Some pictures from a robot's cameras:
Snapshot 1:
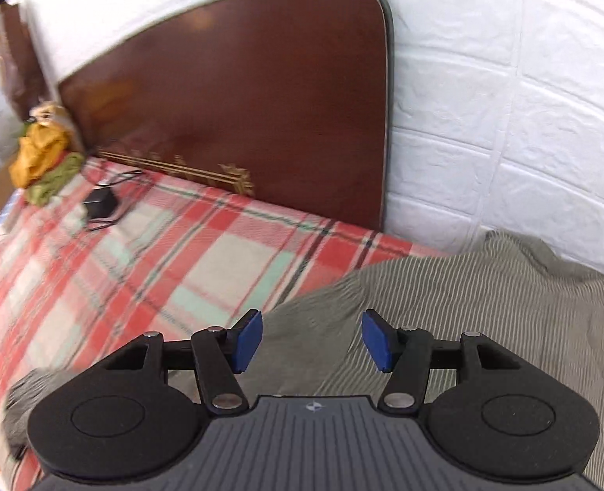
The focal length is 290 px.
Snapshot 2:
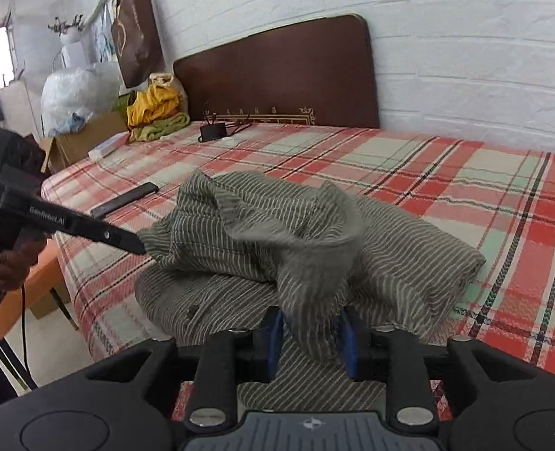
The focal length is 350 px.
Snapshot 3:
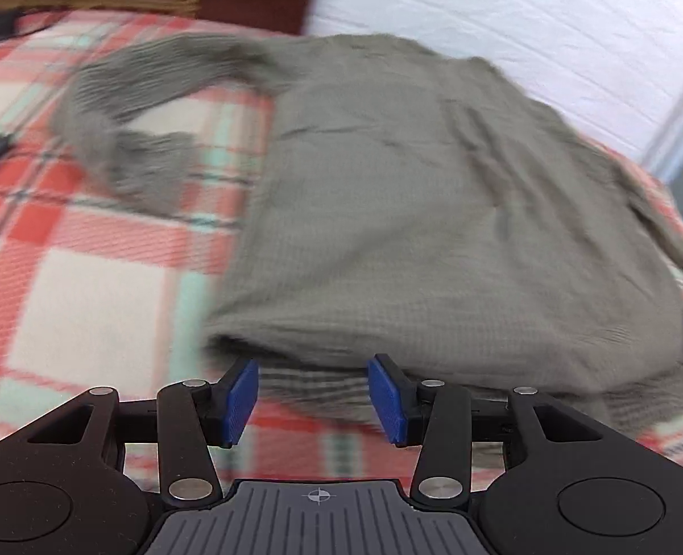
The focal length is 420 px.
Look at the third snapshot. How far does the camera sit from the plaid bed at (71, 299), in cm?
approximately 19 cm
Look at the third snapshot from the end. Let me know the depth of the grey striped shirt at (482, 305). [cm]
approximately 20 cm
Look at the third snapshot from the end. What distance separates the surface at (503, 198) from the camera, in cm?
approximately 22 cm
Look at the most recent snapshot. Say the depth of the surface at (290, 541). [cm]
approximately 5 cm
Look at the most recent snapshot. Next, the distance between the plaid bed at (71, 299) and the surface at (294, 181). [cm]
approximately 17 cm
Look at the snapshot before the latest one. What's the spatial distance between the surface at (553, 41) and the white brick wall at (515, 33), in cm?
approximately 6 cm
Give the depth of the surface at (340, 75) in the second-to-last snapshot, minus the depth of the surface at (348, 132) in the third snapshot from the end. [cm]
45 cm
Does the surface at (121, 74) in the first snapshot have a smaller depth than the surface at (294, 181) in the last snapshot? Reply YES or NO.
NO
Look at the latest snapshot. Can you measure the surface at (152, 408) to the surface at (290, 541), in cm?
approximately 6 cm
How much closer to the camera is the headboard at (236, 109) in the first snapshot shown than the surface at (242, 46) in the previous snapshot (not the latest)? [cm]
58 cm
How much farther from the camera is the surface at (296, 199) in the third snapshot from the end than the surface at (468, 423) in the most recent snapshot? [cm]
26 cm
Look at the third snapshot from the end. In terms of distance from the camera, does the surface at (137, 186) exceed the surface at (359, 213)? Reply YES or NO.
YES
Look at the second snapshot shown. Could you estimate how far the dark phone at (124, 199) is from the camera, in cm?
approximately 65 cm
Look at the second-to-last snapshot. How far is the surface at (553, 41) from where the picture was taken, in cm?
approximately 36 cm
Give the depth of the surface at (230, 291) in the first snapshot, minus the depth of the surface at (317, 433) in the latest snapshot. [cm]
9 cm
